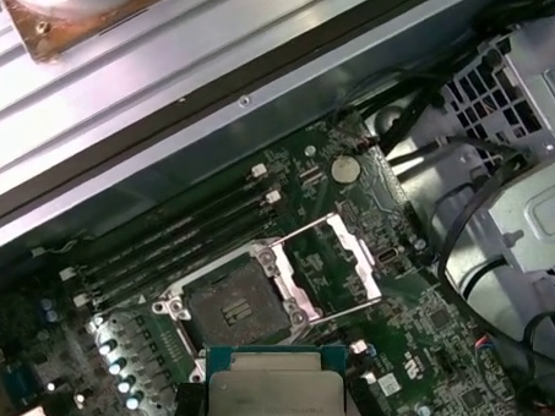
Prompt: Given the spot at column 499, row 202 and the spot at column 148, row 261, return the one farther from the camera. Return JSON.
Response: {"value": "spot at column 148, row 261"}

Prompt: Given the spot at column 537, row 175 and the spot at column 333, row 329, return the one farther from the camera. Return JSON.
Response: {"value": "spot at column 333, row 329"}

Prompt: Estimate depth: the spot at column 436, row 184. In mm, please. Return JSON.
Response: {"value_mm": 365}

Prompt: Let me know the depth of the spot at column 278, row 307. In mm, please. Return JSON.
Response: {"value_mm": 335}

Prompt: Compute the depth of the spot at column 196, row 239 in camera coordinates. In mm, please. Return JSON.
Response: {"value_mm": 338}

